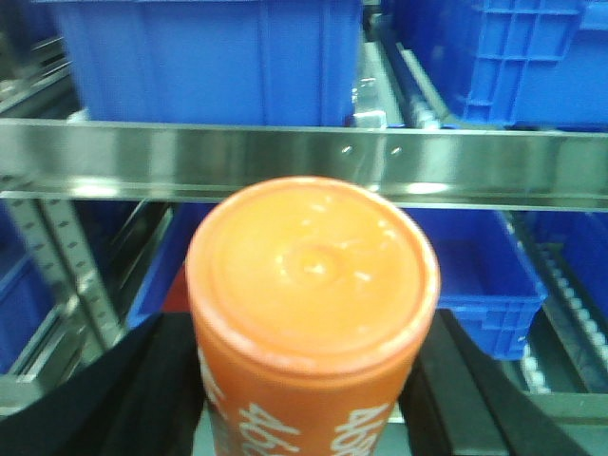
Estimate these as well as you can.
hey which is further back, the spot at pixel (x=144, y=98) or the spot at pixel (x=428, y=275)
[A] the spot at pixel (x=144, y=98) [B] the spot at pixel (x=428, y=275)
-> A
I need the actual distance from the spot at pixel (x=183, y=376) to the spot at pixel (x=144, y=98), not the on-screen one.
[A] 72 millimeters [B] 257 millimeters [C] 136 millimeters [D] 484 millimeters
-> D
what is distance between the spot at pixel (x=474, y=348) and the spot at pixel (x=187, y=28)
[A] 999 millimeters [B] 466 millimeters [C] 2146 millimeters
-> B
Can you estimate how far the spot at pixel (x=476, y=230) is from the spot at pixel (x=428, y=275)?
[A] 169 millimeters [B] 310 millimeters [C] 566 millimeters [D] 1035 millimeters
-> D
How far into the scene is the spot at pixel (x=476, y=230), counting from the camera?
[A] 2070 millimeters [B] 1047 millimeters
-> B
